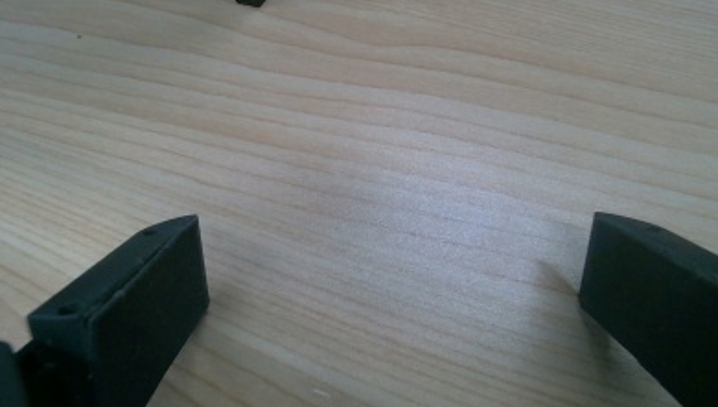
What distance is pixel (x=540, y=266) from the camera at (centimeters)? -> 10.0 cm
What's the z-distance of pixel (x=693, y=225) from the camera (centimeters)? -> 10.6 cm
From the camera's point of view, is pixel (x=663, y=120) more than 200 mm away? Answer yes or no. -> no
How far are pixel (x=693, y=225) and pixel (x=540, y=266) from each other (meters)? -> 0.044 m
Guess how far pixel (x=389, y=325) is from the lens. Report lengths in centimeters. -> 9.4 cm
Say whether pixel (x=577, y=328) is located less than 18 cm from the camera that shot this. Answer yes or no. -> yes
